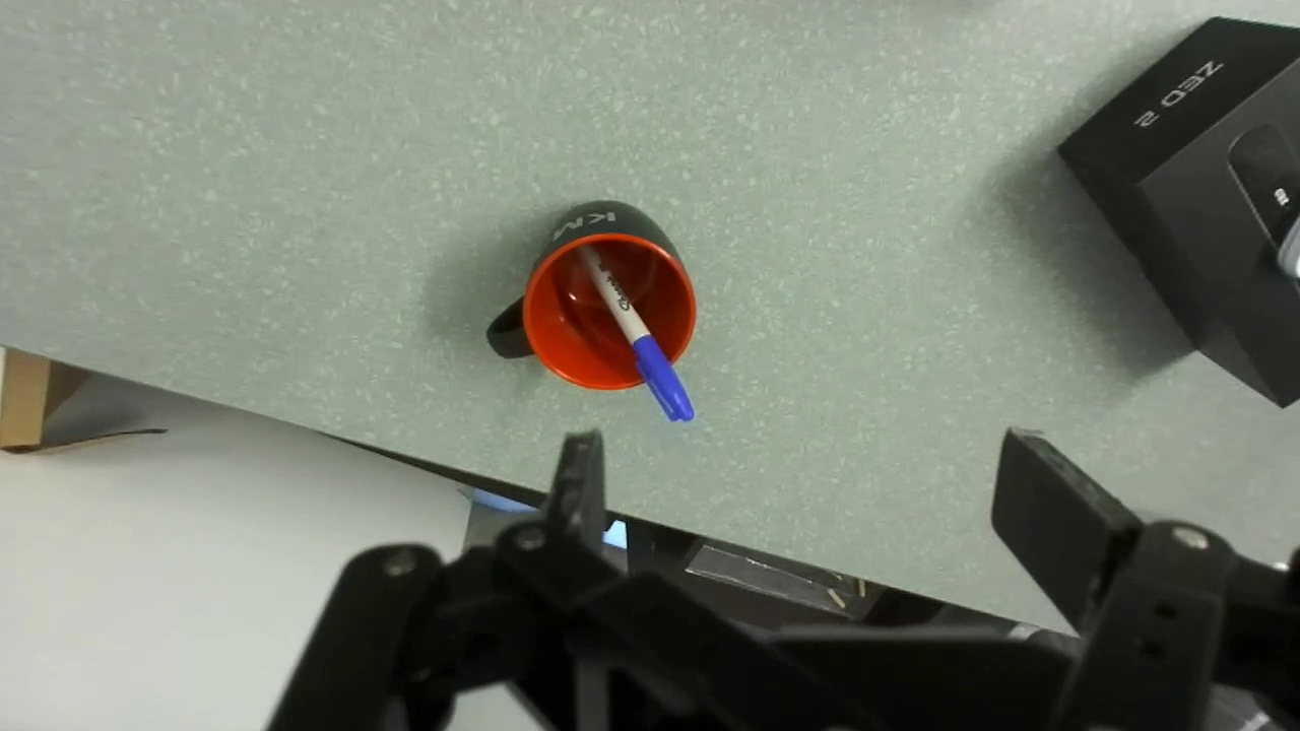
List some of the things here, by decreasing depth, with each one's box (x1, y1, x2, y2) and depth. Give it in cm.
- black and orange mug: [486, 201, 696, 390], 43.4 cm
- blue marker pen: [577, 246, 694, 421], 38.7 cm
- black box: [1059, 18, 1300, 406], 37.2 cm

